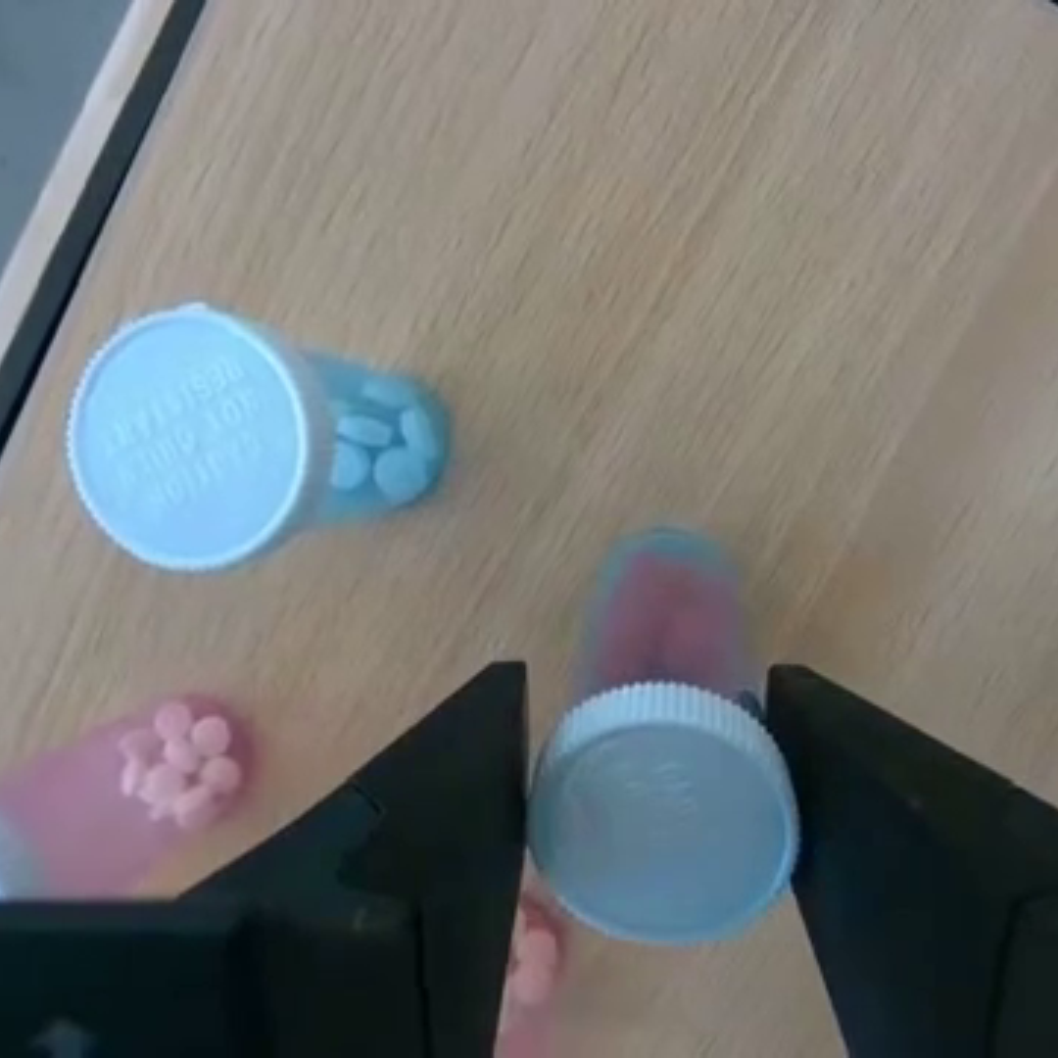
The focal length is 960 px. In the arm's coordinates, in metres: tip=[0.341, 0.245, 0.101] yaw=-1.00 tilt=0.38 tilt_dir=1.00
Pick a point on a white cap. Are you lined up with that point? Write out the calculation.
White cap: pixel (662, 797)
Spot straight below the gripper: (651, 703)
Gap right in the image: about 0.003 m
Gap up in the image: about -0.005 m
Image right, in the arm's axes = (cos(yaw), sin(yaw)) = (cos(-1.00), sin(-1.00)) = (0.540, -0.841)
Image up, in the arm's axes = (-sin(yaw), cos(yaw)) = (0.841, 0.540)
Move = gap right * image right + gap up * image up = 0.003 * (0.540, -0.841) + (-0.005) * (0.841, 0.540) = (-0.003, -0.005) m
Target = tip + move = (0.341, 0.245) + (-0.003, -0.005) = (0.338, 0.240) m
Distance to move = sqrt((-0.003)^2 + (-0.005)^2) = 0.006 m
Lined up (within 0.02 m)? 0.006 < 0.02, so yes
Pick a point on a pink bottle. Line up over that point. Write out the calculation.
Pink bottle: pixel (69, 824)
Spot straight below the gripper: (651, 703)
Gap right in the image: about -0.074 m
Gap up in the image: about -0.017 m
Image right, in the arm's axes = (cos(yaw), sin(yaw)) = (cos(-1.00), sin(-1.00)) = (0.540, -0.841)
Image up, in the arm's axes = (-sin(yaw), cos(yaw)) = (0.841, 0.540)
Move = gap right * image right + gap up * image up = -0.074 * (0.540, -0.841) + (-0.017) * (0.841, 0.540) = (-0.054, 0.053) m
Target = tip + move = (0.341, 0.245) + (-0.054, 0.053) = (0.287, 0.298) m
Distance to move = sqrt((-0.054)^2 + 0.053^2) = 0.076 m
Lined up already (within 0.02 m)? 0.076 >= 0.02, so no
